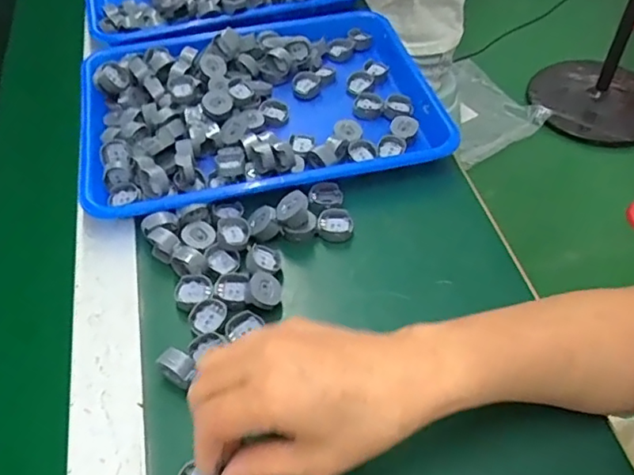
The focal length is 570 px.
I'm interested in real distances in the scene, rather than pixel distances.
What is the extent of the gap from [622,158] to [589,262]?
1.054 ft

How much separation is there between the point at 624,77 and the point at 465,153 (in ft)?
1.99

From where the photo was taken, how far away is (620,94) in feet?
5.50

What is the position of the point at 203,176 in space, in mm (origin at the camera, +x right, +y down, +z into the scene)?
(-100, -54, 502)

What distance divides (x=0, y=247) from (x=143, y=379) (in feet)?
0.70

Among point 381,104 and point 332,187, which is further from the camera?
point 381,104

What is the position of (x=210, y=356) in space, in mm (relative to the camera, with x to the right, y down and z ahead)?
(-61, 69, 329)

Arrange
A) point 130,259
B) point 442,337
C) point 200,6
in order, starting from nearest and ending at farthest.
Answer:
point 442,337, point 130,259, point 200,6

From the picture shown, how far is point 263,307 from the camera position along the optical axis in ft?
1.37

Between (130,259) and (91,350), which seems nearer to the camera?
(91,350)

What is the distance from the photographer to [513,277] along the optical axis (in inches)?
17.51

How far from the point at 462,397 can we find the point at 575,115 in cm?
150.9

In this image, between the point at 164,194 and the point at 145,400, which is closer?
the point at 145,400

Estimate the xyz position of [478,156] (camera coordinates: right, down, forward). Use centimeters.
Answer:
(43.1, -21.7, 153.1)

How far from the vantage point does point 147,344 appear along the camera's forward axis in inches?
16.16

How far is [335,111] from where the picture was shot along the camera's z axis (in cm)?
55.9

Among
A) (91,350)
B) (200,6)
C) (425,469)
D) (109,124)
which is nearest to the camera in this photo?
(425,469)

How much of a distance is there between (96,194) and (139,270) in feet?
0.26

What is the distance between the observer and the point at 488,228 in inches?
18.76

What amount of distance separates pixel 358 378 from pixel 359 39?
0.45 m

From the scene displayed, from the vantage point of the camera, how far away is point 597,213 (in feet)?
4.69

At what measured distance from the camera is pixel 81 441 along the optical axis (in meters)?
0.37

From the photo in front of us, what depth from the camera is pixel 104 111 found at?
554mm
